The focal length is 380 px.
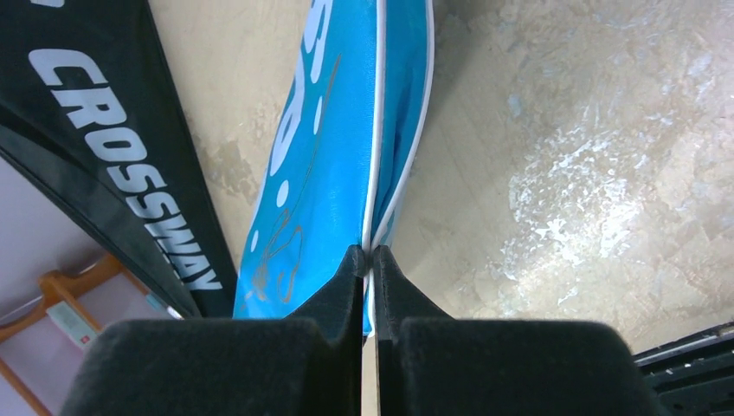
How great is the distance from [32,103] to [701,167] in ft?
1.795

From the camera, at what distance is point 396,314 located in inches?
3.20

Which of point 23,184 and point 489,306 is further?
point 23,184

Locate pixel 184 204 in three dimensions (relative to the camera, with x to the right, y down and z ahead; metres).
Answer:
(-0.255, -0.014, 0.505)

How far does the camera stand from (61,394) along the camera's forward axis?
74.9 centimetres

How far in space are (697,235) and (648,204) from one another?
1.33 inches

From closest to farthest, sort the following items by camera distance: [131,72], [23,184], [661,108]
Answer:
[661,108]
[131,72]
[23,184]

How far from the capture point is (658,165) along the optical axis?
9.07 inches

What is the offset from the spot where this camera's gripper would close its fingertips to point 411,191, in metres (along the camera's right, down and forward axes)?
(0.036, -0.036, 0.195)

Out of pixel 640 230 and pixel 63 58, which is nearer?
pixel 640 230

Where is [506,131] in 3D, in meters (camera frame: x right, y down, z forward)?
(0.096, -0.060, 0.271)

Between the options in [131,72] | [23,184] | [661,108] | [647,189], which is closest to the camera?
[661,108]

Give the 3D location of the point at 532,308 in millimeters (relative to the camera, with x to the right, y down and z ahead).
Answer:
(142, 85, 336)

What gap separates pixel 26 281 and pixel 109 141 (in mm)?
548

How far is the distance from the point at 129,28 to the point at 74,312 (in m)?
0.649

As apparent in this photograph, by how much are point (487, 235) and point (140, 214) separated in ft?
1.386

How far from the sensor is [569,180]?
0.865 ft

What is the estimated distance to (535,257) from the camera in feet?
1.015

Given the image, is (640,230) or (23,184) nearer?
(640,230)

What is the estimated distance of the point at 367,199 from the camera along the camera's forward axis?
0.462 feet

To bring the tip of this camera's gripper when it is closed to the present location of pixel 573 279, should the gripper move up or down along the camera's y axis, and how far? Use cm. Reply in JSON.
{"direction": "down", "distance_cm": 3.7}

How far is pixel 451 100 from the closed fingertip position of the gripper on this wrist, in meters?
0.176

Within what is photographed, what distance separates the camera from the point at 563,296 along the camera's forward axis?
12.31 inches

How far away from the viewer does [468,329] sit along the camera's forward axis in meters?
0.034

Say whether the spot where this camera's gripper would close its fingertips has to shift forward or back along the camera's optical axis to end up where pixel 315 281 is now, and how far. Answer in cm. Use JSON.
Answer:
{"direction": "forward", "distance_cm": 3.5}

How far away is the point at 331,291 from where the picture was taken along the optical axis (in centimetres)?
9.6

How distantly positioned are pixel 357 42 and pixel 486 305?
28.3 centimetres
